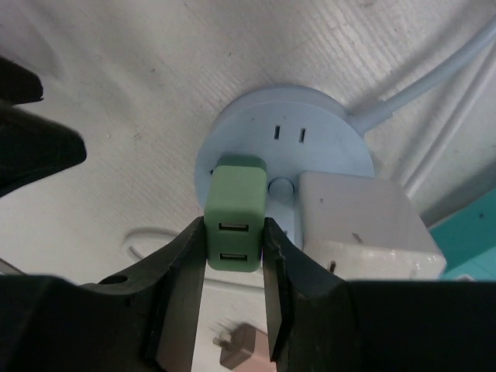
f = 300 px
**Question:** If a robot mixed up left and right and fetched what it thought was the left one of the white adapter at (x=364, y=225) and the green USB plug at (x=234, y=213) in this image, which would it bring, the white adapter at (x=364, y=225) or the green USB plug at (x=234, y=213)?
**Answer:** the white adapter

**Question:** If this photo were flipped top to bottom, would the green USB plug at (x=234, y=213) appear to the right or left of the round pale-blue power socket at (x=310, y=125)?
**Answer:** left

**Question:** Suppose the gripper picks items starting from the bottom of the frame and working up. Which of the white adapter at (x=364, y=225) or the round pale-blue power socket at (x=310, y=125) does it pick first?
**Answer:** the white adapter

**Question:** Measuring the white adapter at (x=364, y=225)'s sideways offset from the gripper along the camera's right-to-left axis, is it positive or negative?
**Answer:** negative

